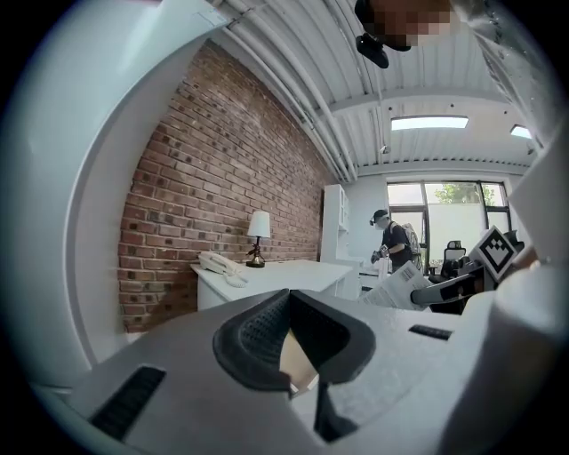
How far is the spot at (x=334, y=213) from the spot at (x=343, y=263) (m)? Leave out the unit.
0.72

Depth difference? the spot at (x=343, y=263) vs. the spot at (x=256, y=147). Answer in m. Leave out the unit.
0.72

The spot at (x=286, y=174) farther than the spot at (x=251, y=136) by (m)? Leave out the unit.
0.40

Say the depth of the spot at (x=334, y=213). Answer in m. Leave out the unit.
1.91

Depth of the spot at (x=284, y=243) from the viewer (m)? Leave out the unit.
1.33

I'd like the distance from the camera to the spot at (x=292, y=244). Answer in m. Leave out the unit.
1.46

